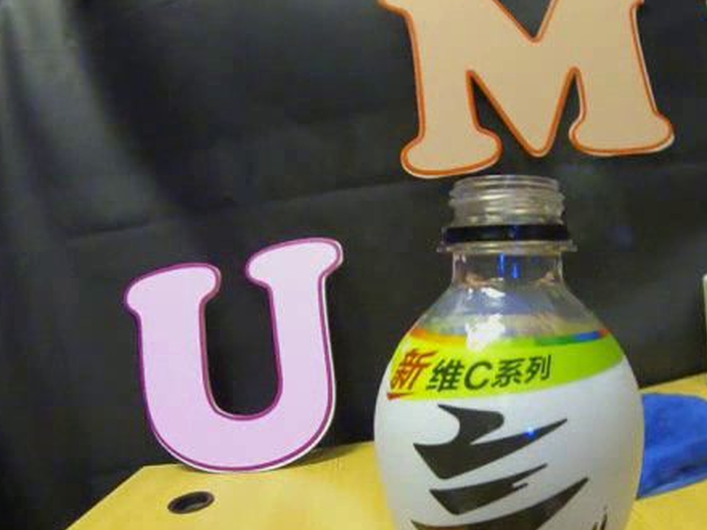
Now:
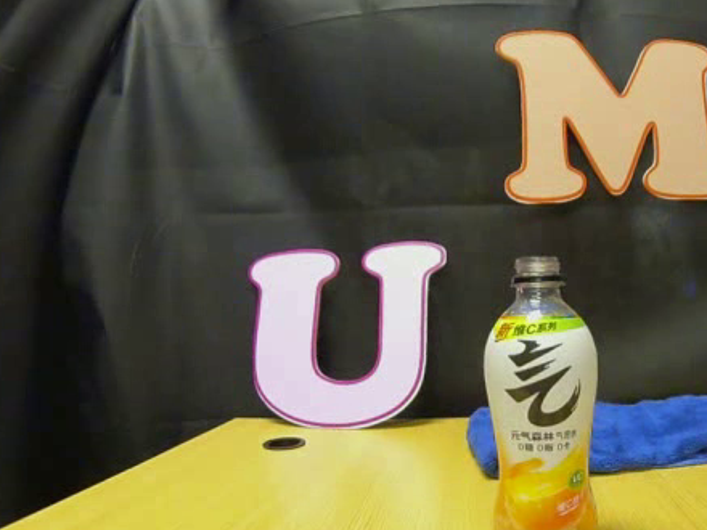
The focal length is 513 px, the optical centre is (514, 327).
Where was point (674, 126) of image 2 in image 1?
[600, 70]
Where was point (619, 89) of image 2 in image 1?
[532, 32]
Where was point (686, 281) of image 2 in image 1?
[628, 252]
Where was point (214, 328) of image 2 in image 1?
[96, 369]
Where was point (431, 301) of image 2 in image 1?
[331, 308]
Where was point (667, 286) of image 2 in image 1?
[607, 259]
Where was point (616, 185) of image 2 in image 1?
[537, 145]
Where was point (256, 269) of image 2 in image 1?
[130, 294]
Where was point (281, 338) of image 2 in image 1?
[170, 372]
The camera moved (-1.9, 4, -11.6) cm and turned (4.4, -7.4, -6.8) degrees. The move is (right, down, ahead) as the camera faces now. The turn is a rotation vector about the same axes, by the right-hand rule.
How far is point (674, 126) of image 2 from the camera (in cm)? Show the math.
Same point in image 1: (600, 70)
Lens distortion: too large to triangulate
Depth: about 71.1 cm
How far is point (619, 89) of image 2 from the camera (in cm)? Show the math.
Same point in image 1: (532, 32)
Lens distortion: too large to triangulate
Depth: about 70.3 cm
